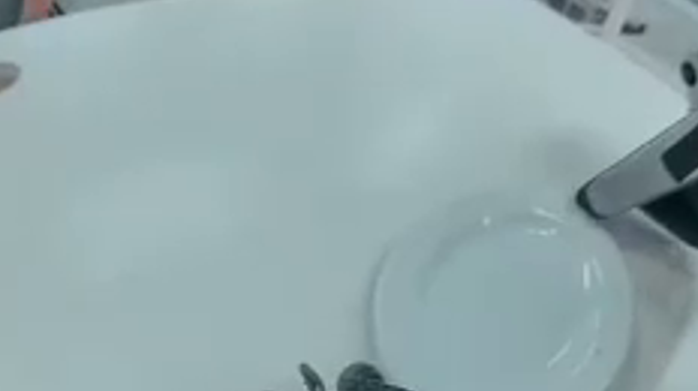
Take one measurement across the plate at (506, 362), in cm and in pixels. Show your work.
Real span ≈ 13.7 cm
Opposite edges: (379, 271), (625, 353)
Span in pixels = √((625 − 379)² + (353 − 271)²) = 259 px
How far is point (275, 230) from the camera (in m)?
0.26
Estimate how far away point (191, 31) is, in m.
0.38
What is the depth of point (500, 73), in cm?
45.6
